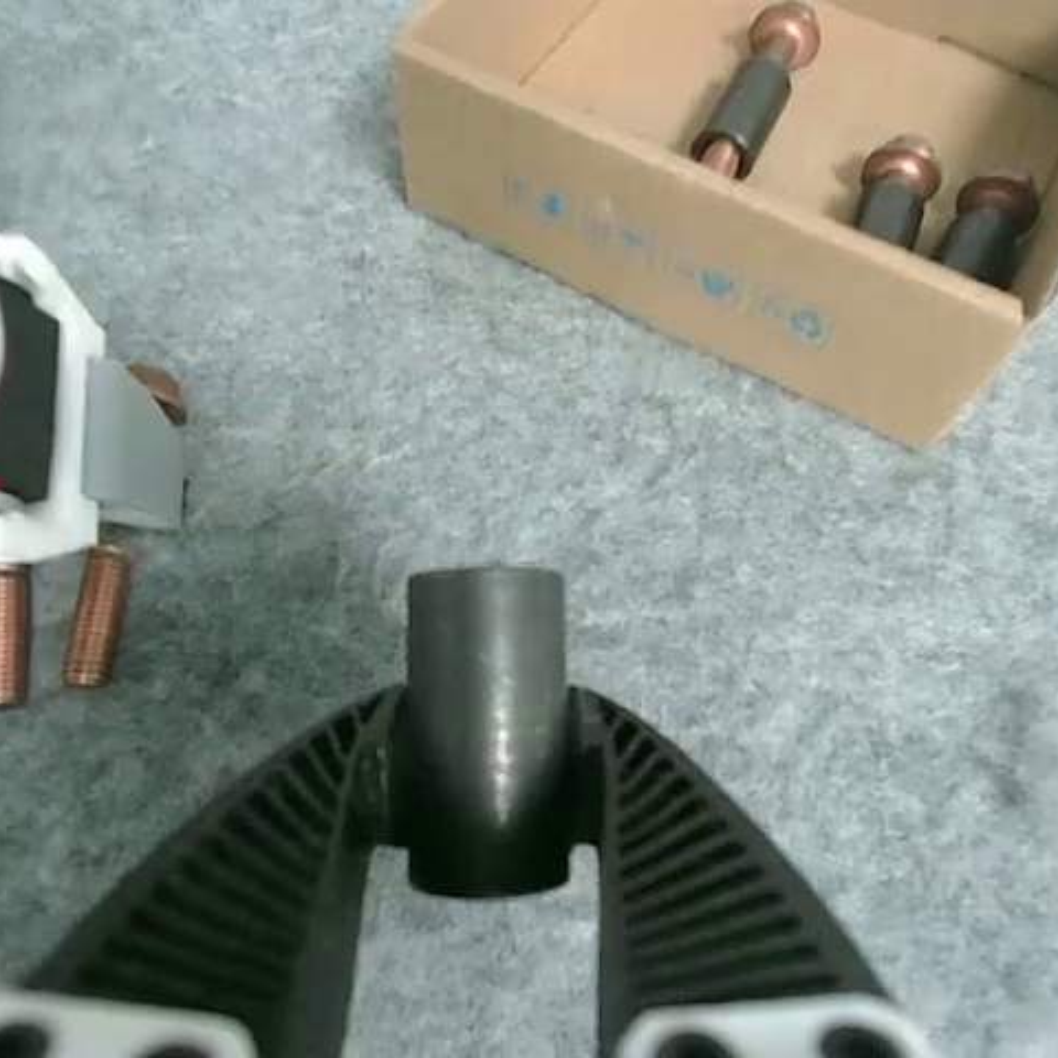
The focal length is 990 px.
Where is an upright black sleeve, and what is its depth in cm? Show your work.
Pixel: (483, 728)
Edges: (486, 567), (486, 895)
Apparent size = 895 - 567 = 328 px
Actual size ~ 3.6 cm
Depth = focal length * actual size / apparent size = 990 * 3.6 / 328 = 10.9 cm
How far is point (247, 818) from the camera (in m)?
0.096
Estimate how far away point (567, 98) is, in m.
0.290
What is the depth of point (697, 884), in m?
0.092
